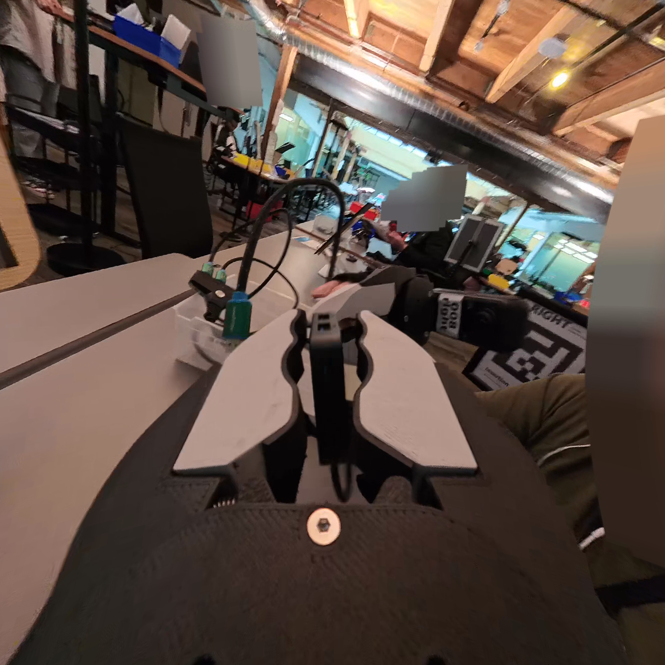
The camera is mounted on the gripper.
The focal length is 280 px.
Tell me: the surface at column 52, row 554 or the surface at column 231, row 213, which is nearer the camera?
surface at column 52, row 554
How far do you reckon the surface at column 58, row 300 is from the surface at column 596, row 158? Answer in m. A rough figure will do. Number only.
6.9
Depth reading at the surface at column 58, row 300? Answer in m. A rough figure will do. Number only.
0.5
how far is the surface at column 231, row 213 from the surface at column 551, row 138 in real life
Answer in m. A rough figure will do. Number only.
5.3
